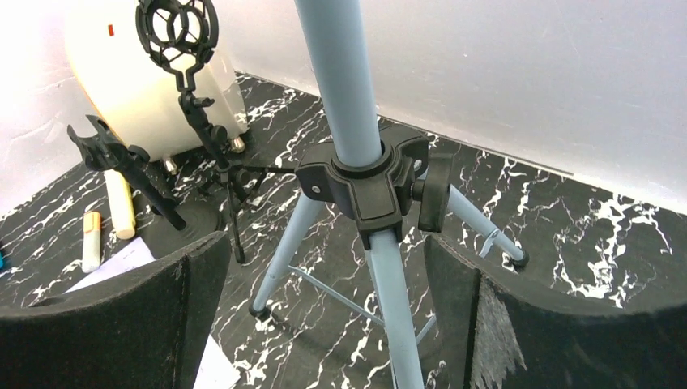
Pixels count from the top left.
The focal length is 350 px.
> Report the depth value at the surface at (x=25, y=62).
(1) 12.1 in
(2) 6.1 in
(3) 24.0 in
3
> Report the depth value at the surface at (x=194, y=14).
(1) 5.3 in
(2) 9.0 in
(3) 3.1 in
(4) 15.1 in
4
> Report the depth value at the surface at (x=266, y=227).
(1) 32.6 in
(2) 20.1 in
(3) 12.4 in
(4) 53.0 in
2
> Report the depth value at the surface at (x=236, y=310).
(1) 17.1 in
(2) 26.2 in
1
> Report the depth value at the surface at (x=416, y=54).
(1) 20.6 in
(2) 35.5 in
1
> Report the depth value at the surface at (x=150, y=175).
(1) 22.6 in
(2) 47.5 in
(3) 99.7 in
1
